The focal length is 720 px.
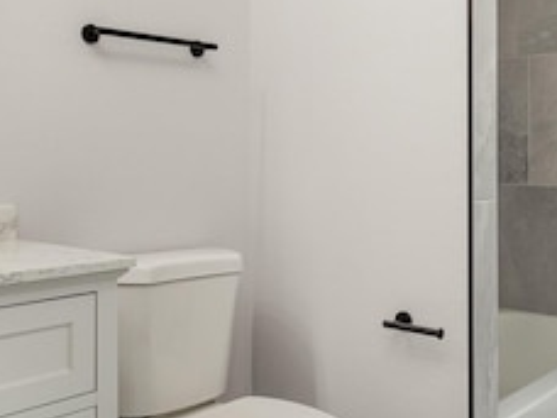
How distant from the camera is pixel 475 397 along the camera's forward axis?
1893 millimetres

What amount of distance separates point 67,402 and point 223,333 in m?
0.60

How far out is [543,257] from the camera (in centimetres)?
345

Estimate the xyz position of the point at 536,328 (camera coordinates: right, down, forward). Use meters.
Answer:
(1.18, 0.54, 3.30)

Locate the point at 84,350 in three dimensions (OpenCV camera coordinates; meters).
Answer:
(-0.39, 0.28, 1.47)

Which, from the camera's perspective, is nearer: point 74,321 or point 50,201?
point 74,321

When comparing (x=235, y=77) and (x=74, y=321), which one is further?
(x=235, y=77)

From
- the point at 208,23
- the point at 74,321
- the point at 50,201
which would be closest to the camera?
the point at 74,321

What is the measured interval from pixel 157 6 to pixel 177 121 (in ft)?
1.12

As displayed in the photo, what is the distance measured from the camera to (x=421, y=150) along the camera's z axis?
1.94 meters

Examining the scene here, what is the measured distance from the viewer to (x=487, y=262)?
6.28 feet

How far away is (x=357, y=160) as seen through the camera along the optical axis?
2.10m

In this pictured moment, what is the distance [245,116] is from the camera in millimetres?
2379

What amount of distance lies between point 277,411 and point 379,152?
29.7 inches

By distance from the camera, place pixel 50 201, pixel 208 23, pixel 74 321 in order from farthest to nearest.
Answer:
pixel 208 23, pixel 50 201, pixel 74 321

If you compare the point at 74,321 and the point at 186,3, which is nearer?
the point at 74,321

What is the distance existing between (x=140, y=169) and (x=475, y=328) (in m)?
1.02

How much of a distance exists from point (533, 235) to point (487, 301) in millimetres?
1704

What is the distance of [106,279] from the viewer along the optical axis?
150 cm

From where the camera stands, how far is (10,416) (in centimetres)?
135

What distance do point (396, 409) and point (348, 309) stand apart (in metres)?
0.31

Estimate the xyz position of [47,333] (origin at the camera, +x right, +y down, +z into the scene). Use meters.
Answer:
(-0.44, 0.24, 1.41)

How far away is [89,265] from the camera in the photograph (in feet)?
4.72
